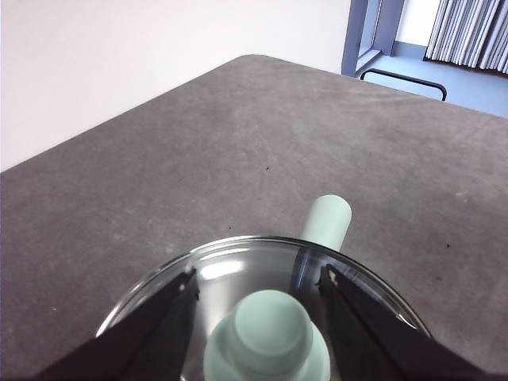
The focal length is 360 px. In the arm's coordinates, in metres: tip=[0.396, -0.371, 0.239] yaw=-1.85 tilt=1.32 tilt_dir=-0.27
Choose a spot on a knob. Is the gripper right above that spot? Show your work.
Knob: pixel (265, 337)
Going straight down, the gripper lands at: (264, 309)
Offset right in the picture ≈ 0.001 m
Offset up in the picture ≈ -0.010 m
Picture right, in the arm's axes = (cos(yaw), sin(yaw)) = (cos(-1.85), sin(-1.85)) = (-0.276, -0.961)
Picture up, in the arm's axes = (-sin(yaw), cos(yaw)) = (0.961, -0.276)
Move = offset right × picture right + offset up × picture up = 0.001 × (-0.276, -0.961) + (-0.010) × (0.961, -0.276) = (-0.010, 0.002) m
Goal = tip + move = (0.396, -0.371) + (-0.010, 0.002) = (0.386, -0.369) m
Length of the move = √((-0.010)² + 0.002²) = 0.010 m
Lined up (within 0.02 m)? 0.010 < 0.02, so yes
